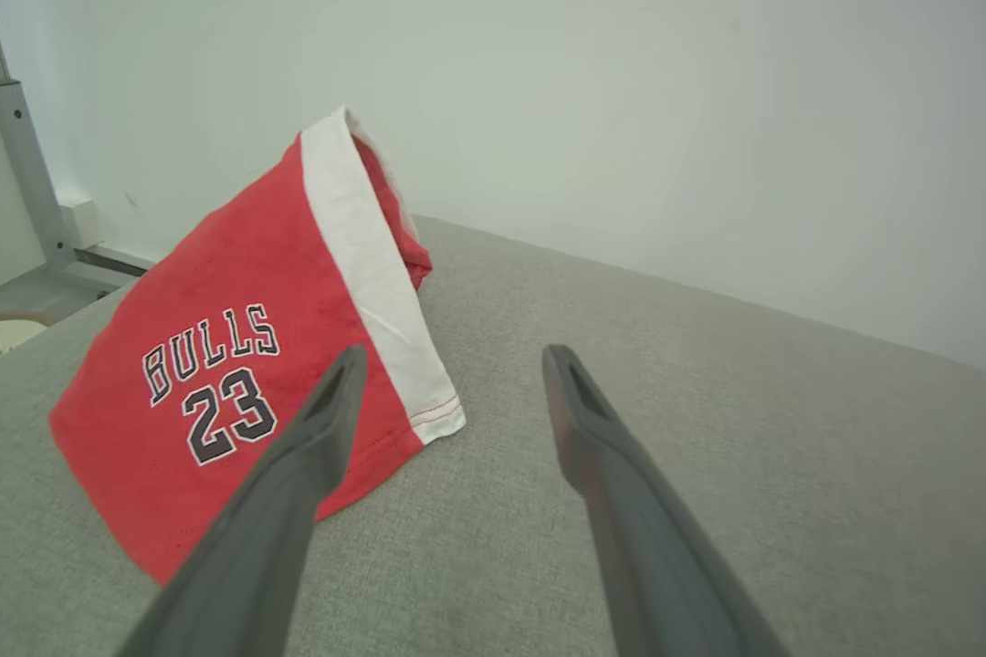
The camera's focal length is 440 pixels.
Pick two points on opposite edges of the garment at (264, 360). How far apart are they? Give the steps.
Actual size ≈ 21.8 cm
Endpoints: (84, 487), (424, 250)
Apparent size = sqrt((424 - 84)^2 + (487 - 250)^2) = 414 px
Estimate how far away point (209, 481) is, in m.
0.182
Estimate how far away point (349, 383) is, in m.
0.093
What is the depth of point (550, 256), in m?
0.434
